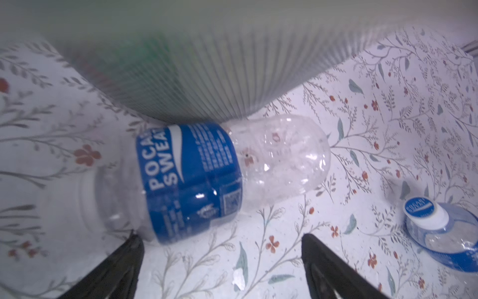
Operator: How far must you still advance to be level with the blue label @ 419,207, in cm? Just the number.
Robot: 7.8
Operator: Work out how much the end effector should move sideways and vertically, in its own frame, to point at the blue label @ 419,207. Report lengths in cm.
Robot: right by 21.8 and down by 5.3
